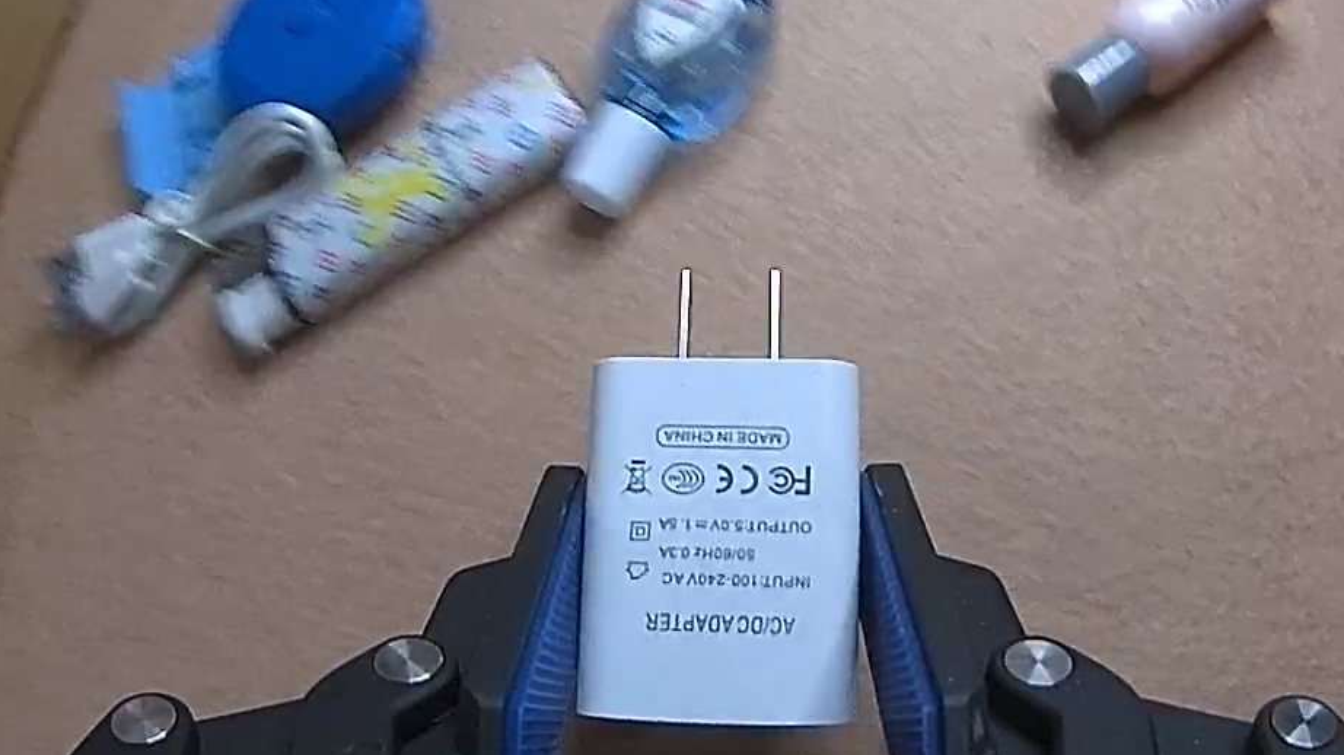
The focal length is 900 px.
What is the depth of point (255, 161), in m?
0.165
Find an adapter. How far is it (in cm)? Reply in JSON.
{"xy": [719, 585], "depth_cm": 10.3}
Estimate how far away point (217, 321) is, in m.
0.168
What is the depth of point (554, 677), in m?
0.088
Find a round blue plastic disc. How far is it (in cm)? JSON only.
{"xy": [331, 32], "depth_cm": 17.4}
